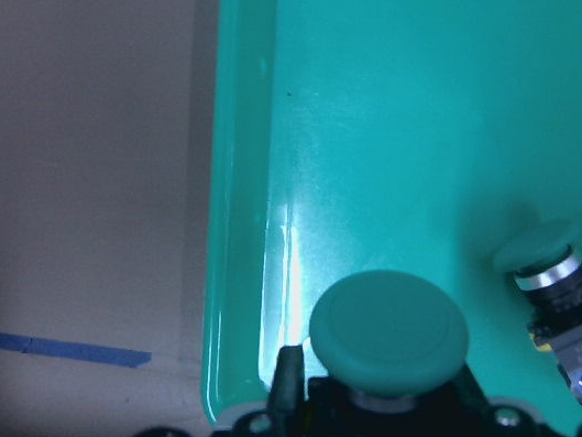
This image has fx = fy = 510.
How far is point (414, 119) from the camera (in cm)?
24.9
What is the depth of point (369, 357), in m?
0.13
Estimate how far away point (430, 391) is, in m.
0.13
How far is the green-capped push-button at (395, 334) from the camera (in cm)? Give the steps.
Physical span ≈ 4.1 cm
Opposite edges: (310, 334), (467, 334)
Span in pixels = 467 − 310 = 157 px
Depth = focal length × physical span ÷ span in pixels = 510 × 4.1 ÷ 157 = 13.3 cm
